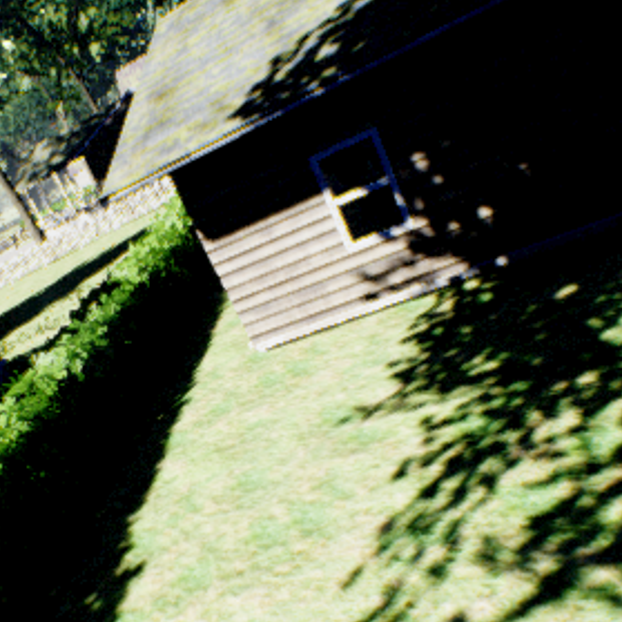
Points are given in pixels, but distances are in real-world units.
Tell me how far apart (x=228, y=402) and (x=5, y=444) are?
12.1ft

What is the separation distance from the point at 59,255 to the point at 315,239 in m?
36.0

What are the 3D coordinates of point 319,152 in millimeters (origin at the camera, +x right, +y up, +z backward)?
(37, 2265, -11060)

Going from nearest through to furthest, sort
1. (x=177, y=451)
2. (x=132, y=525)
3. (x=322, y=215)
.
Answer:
(x=132, y=525)
(x=177, y=451)
(x=322, y=215)

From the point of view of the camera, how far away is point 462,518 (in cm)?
651

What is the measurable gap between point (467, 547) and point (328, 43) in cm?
695

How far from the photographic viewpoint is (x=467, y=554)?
6.07 meters

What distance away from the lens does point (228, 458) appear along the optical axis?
9.30 m

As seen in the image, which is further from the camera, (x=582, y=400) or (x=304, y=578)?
(x=582, y=400)

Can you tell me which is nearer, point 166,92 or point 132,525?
point 132,525

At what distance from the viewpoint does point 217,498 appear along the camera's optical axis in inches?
332

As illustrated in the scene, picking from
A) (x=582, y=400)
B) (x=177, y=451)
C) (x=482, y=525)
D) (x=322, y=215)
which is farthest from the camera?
(x=322, y=215)

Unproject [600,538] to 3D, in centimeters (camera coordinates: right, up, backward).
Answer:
(214, -176, -574)

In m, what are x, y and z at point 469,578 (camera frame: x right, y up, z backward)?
(1.23, -2.15, -5.80)

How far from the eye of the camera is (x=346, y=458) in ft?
26.8

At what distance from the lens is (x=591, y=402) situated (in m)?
7.43

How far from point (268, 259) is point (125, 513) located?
188 inches

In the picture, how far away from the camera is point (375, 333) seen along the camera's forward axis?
11.2 meters

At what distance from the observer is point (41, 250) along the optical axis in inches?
1600

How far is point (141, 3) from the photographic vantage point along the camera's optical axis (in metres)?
52.4

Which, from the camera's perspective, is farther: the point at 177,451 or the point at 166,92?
the point at 166,92

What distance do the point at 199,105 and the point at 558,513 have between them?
764cm

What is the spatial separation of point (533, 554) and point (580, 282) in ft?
16.3
